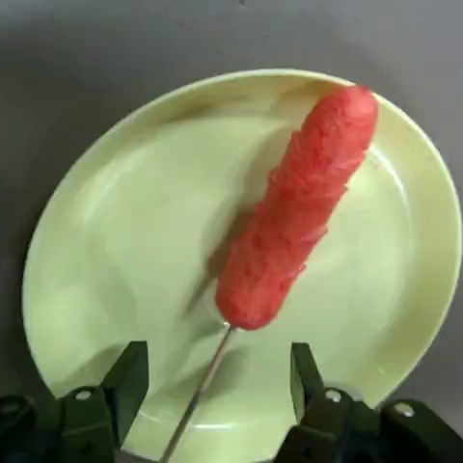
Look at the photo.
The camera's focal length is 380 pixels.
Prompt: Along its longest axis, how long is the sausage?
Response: 9.1 cm

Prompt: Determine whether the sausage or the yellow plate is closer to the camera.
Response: The sausage

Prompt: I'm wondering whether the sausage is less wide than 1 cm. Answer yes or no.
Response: No

